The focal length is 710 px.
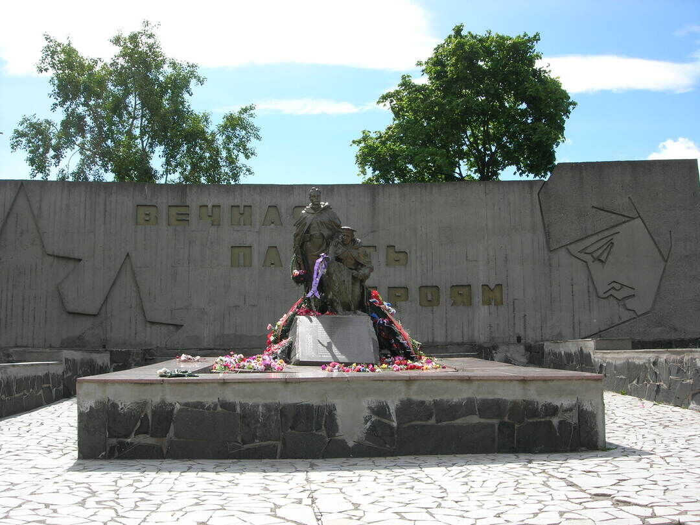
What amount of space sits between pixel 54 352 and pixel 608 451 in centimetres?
890

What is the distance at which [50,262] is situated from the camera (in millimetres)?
15258

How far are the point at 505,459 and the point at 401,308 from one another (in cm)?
1005

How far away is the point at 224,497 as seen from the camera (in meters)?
4.27

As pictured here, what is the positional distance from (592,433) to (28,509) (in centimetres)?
416

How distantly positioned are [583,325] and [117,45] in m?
18.3

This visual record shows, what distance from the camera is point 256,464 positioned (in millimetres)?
5418

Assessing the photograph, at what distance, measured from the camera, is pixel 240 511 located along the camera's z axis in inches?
155

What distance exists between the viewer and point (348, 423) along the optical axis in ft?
18.7

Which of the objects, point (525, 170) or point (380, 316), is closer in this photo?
point (380, 316)

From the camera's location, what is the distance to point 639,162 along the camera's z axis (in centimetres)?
1608

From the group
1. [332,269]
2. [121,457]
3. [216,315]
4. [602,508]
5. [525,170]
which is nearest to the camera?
[602,508]

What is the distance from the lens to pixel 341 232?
8734 millimetres

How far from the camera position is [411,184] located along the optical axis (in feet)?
52.9

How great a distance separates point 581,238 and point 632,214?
1309 millimetres

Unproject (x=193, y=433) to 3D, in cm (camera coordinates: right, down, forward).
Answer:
(-124, 135, 562)

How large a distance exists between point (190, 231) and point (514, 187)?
726cm

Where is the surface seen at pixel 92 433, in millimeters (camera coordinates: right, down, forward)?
(-2037, 1353, 5625)

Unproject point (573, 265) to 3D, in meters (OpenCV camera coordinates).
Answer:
(4.91, 0.07, 15.65)

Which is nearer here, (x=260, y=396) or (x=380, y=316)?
(x=260, y=396)

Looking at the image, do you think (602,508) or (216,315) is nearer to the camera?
(602,508)

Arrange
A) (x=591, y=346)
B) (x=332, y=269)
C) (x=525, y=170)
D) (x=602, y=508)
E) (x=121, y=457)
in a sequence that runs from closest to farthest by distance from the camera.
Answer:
(x=602, y=508) → (x=121, y=457) → (x=332, y=269) → (x=591, y=346) → (x=525, y=170)

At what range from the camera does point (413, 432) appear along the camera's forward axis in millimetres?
5699
